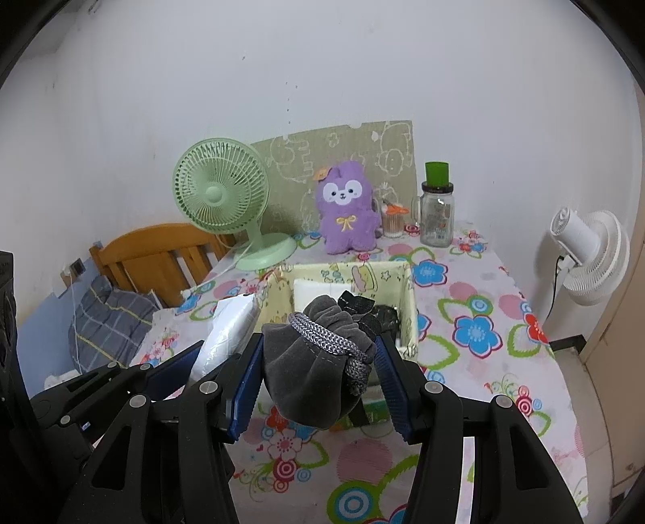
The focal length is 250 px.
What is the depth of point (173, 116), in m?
0.553
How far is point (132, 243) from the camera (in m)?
0.827
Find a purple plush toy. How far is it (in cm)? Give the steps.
Position in the image: (350, 222)
Edges: (318, 210), (371, 204)
Apparent span = √((371 - 318)² + (210 - 204)²) = 53 px
Actual span ≈ 12.4 cm
Distance from the camera = focal length · actual span / apparent span = 250 · 12.4 / 53 = 58.5 cm
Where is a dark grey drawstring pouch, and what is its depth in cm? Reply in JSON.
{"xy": [317, 372], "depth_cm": 9.4}
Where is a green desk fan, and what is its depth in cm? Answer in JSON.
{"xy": [220, 182], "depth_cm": 43.3}
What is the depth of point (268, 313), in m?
0.330
